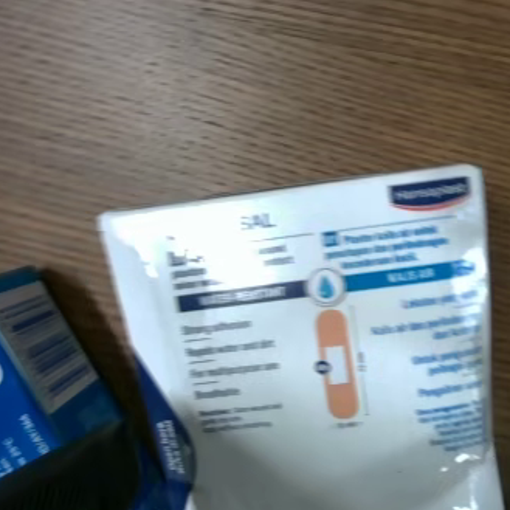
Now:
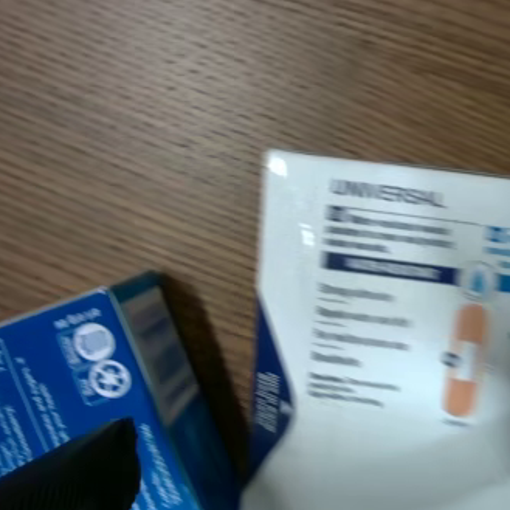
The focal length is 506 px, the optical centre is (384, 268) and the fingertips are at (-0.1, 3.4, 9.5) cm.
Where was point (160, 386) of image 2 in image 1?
[39, 376]
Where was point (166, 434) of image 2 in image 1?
[49, 421]
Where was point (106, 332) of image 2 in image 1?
out of view
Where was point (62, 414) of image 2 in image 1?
out of view
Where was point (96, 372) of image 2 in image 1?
out of view
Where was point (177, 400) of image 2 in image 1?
[66, 389]
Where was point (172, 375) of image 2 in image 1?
[59, 366]
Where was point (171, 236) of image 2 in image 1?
[48, 231]
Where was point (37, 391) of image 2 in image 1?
out of view
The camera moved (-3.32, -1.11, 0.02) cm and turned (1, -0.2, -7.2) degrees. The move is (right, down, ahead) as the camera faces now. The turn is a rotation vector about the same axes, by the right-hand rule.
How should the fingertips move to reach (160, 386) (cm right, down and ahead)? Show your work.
In image 1: (39, 376)
Lens distortion: small
Without the rotation = (39, 376) rotated by (-1, 0.2, 7.2) degrees = (29, 341)
Shift in x = 29 - 160 = -131 px
Pixels from centre = 29 - 384 = -355 px
Depth = (focal length * move right - pixels from centre * move ahead) / shift = (506 * (-3.32) - (-355) * 0.02) / (-131) = (-1679.92 - (-7.1)) / (-131) = -1672.82 / (-131) = 12.8 cm
Right of the camera = (x - centre x) * depth / focal length = (160 - 384) * 12.8 / 506 = -5.7 cm
Down from the camera = (y - centre y) * depth / focal length = (386 - 268) * 12.8 / 506 = 3.0 cm
Offset = (right, down, depth) - fingertips = (-5.7, 3.0, 12.8) - (-0.1, 3.4, 9.5) = (-5.6, -0.4, 3.3) cm
Is that point where the fingertips would close? no
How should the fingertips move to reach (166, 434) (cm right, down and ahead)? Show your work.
In image 1: (49, 421)
Lens distortion: small
Without the rotation = (49, 421) rotated by (-1, 0.2, 7.2) degrees = (33, 387)
Shift in x = 33 - 166 = -133 px
Pixels from centre = 33 - 384 = -351 px
Depth = (focal length * move right - pixels from centre * move ahead) / shift = (506 * (-3.32) - (-351) * 0.02) / (-133) = (-1679.92 - (-7.02)) / (-133) = -1672.9 / (-133) = 12.6 cm
Right of the camera = (x - centre x) * depth / focal length = (166 - 384) * 12.6 / 506 = -5.4 cm
Down from the camera = (y - centre y) * depth / focal length = (434 - 268) * 12.6 / 506 = 4.1 cm
Offset = (right, down, depth) - fingertips = (-5.4, 4.1, 12.6) - (-0.1, 3.4, 9.5) = (-5.3, 0.7, 3.1) cm
Is that point where the fingertips would close? no
